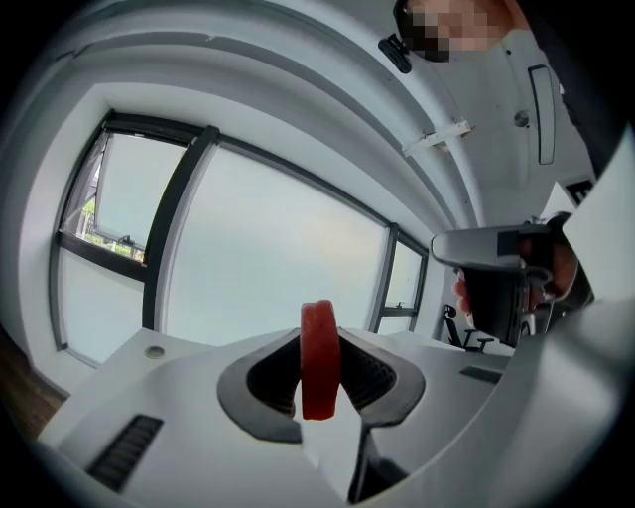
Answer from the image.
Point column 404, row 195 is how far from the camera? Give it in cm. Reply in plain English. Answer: Along the camera's viewing axis, point column 404, row 195 is 102.3 centimeters out.
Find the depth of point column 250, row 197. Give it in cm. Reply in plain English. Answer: The distance between the lens and point column 250, row 197 is 83.1 centimeters.
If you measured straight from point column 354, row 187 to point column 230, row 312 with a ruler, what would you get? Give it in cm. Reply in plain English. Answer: The distance from point column 354, row 187 to point column 230, row 312 is 114.8 centimeters.
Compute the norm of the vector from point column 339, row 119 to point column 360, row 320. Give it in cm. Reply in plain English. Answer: A straight line from point column 339, row 119 to point column 360, row 320 would be 157.1 centimeters long.
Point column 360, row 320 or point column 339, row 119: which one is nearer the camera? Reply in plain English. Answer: In this photo, of point column 360, row 320 and point column 339, row 119, the one closer to the camera is point column 339, row 119.
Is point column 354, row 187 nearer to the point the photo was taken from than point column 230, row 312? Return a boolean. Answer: false
